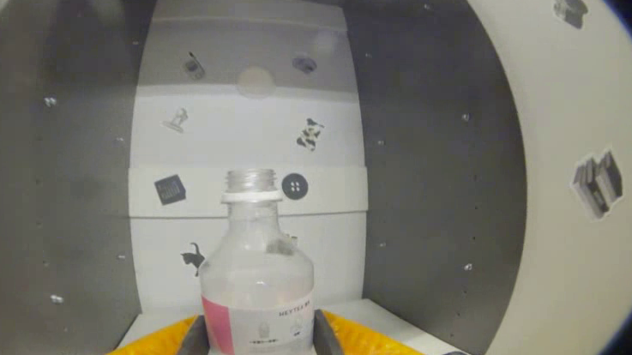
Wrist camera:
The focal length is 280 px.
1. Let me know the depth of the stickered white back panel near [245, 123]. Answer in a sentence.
Seen from the camera, the stickered white back panel near [245, 123] lies at a depth of 38.7 cm.
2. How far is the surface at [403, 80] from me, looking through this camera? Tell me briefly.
The surface at [403, 80] is at a depth of 34.0 cm.
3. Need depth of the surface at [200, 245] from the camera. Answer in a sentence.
The surface at [200, 245] lies at roughly 34.1 cm from the camera.
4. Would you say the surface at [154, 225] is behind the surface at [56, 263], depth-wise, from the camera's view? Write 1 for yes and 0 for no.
1
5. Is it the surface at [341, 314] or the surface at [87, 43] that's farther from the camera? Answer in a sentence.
Ranking the surface at [341, 314] and the surface at [87, 43] by depth, the farther comes out as the surface at [341, 314].
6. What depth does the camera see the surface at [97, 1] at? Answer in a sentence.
Along the camera's viewing axis, the surface at [97, 1] is 14.7 cm out.
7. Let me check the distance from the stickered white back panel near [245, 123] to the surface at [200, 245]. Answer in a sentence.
Taking depth into account, the stickered white back panel near [245, 123] and the surface at [200, 245] are 21.1 cm apart.
